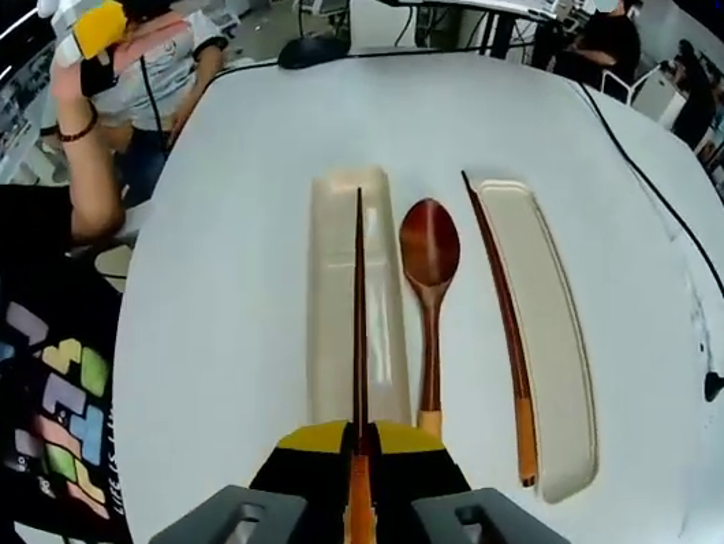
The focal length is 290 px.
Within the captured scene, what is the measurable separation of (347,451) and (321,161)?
0.21m

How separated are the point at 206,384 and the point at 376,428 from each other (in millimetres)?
121

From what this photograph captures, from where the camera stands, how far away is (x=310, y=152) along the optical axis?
23.0 centimetres

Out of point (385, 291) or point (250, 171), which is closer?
point (385, 291)

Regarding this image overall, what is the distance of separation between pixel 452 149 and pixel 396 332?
0.17 m

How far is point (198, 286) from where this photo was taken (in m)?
0.18

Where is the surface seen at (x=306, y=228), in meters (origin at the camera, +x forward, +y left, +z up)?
(0.196, 0.038, 0.030)

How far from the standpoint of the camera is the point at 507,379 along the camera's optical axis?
150 millimetres

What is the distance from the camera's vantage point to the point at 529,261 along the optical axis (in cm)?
18.1

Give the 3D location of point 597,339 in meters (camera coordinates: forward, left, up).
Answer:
(0.155, -0.173, -0.046)

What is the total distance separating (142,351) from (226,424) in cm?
8.9

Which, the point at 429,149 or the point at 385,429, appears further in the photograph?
the point at 429,149

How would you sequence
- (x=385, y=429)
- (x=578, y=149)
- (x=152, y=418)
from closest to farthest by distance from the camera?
(x=385, y=429) < (x=152, y=418) < (x=578, y=149)

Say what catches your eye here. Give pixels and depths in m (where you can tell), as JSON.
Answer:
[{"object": "brown wooden spoon", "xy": [429, 293], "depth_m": 0.166}, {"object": "dark chopstick", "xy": [359, 320]}, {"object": "wide white desk", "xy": [230, 238], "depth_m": 0.197}]

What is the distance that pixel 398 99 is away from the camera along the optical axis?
0.866ft

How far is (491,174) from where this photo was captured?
0.709 feet

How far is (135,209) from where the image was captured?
1.027 feet

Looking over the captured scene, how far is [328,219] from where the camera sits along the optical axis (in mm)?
197
